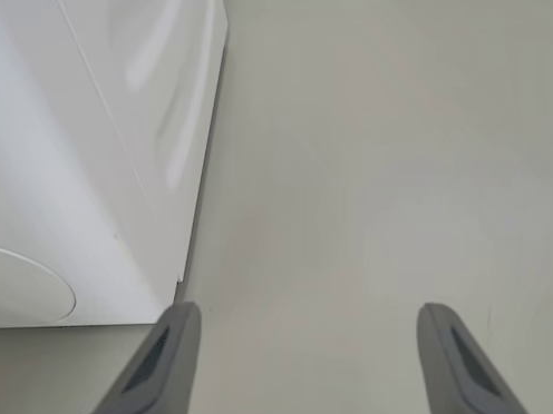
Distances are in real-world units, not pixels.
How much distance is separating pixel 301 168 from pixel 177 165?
0.128 meters

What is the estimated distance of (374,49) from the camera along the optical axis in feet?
2.001

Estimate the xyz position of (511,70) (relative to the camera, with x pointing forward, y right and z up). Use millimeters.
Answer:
(559, 237, 138)

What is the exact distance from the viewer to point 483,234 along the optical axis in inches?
16.98

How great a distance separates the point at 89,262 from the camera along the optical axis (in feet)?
1.079

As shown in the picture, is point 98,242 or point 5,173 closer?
point 5,173

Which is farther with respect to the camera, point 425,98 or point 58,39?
point 425,98

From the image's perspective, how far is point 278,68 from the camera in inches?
23.85

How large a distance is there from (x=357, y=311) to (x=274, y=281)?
6.8 cm

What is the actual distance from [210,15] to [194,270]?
0.867 ft

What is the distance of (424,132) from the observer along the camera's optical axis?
51.5cm

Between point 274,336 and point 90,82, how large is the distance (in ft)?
0.699

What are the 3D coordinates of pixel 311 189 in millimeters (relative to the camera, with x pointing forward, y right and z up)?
(485, 30, 14)

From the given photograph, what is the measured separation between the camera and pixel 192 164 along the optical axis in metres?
0.458

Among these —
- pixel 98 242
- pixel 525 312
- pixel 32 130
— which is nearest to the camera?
pixel 32 130

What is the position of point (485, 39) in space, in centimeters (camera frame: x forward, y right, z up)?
(60.0, 22.6, 18.1)

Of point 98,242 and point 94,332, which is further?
point 94,332

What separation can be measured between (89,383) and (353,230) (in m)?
0.230

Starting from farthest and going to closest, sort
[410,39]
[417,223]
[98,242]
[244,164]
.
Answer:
[410,39] > [244,164] > [417,223] > [98,242]

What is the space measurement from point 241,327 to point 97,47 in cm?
21.5

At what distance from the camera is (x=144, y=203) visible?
347 millimetres

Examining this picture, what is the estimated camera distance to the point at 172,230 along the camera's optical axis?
0.401 meters

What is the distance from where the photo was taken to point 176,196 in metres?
0.416
